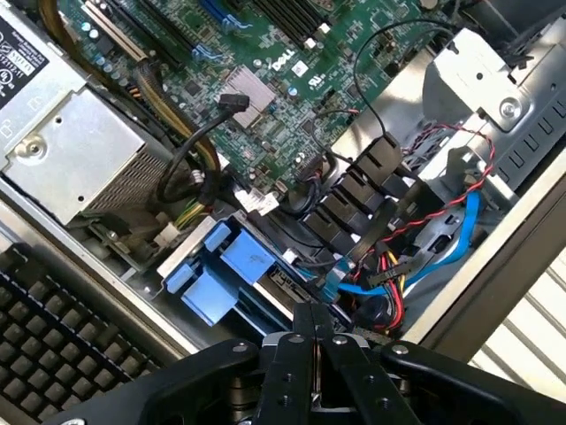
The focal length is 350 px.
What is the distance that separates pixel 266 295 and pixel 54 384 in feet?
0.810

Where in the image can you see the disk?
(231, 266)

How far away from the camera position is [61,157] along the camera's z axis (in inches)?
7.26

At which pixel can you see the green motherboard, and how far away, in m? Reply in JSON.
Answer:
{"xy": [265, 52], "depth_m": 0.343}

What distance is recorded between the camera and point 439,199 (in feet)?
0.907

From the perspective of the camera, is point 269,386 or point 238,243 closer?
point 269,386

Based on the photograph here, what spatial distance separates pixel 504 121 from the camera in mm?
283

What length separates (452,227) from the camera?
270 millimetres

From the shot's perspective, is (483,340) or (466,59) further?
(466,59)

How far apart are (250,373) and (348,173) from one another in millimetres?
209

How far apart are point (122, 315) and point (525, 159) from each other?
39.7cm

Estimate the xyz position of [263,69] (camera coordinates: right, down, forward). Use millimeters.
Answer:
(-19, -145, 343)

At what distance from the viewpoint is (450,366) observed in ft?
0.308

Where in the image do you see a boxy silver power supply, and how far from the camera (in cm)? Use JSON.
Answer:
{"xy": [80, 150], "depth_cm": 18.5}

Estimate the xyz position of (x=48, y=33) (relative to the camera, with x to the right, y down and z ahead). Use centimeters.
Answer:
(-18.2, -14.2, 26.8)

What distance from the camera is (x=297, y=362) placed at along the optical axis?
92mm

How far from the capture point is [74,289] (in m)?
0.336

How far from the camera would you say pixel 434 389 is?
9.3cm

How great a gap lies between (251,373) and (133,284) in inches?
4.80
